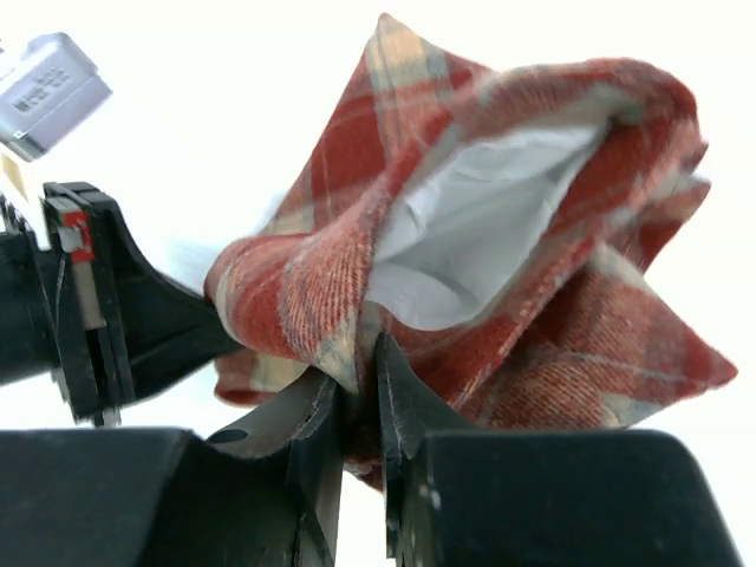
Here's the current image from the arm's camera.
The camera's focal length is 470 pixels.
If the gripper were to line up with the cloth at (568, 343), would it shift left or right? Right.
